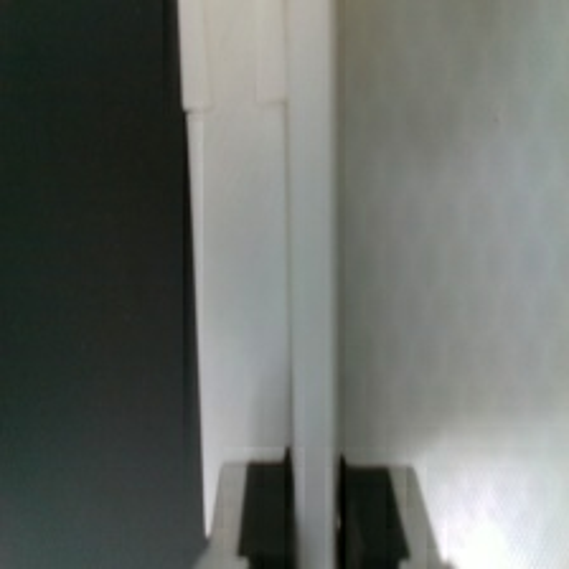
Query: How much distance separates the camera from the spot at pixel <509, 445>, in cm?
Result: 7.8 centimeters
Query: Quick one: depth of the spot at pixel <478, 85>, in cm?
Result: 7.4 centimeters
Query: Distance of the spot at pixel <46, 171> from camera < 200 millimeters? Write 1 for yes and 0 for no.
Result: 1
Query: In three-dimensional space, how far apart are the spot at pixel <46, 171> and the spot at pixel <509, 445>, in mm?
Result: 134 millimeters
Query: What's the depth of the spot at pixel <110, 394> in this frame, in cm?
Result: 13.0 centimeters
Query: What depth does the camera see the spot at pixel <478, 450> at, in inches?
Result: 3.2 inches
